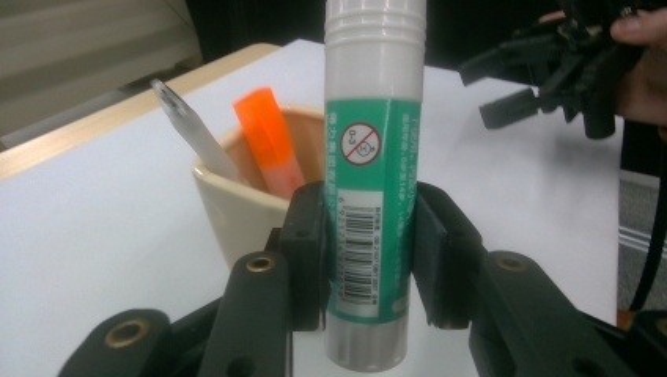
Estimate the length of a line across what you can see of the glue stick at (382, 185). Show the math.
Actual span ≈ 2.4 cm
Edge pixels: (324, 185), (416, 186)
Apparent span = √((416 - 324)² + (186 - 185)²) = 92 px
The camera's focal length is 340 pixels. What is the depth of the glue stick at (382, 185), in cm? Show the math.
Distance from the camera = focal length × actual span / apparent span = 340 × 2.4 / 92 = 8.9 cm
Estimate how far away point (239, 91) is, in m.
0.461
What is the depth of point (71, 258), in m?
0.260
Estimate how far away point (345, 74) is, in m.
0.084
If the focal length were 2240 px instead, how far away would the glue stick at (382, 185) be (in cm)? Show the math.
Distance from the camera = focal length × actual span / apparent span = 2240 × 2.4 / 92 = 58.4 cm
